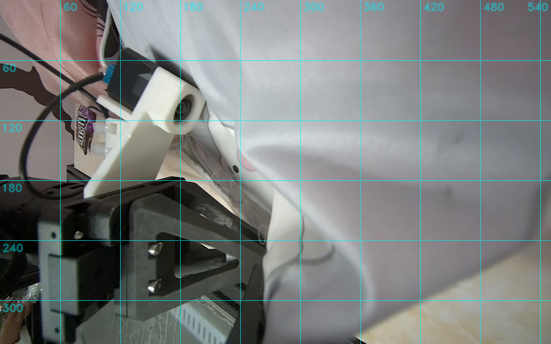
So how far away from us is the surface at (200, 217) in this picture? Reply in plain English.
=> The surface at (200, 217) lies at roughly 11.0 centimeters from the camera.
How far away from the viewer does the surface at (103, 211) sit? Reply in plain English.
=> The surface at (103, 211) appears at a camera distance of 9.1 centimeters.
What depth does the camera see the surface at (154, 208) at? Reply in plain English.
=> The surface at (154, 208) is at a depth of 10.1 centimeters.
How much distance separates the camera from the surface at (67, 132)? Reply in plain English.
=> The camera sees the surface at (67, 132) at a depth of 57.1 centimeters.
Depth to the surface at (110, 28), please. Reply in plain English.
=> In this image, the depth of the surface at (110, 28) is roughly 17.8 centimeters.
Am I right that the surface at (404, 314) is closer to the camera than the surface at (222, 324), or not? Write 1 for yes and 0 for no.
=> 1
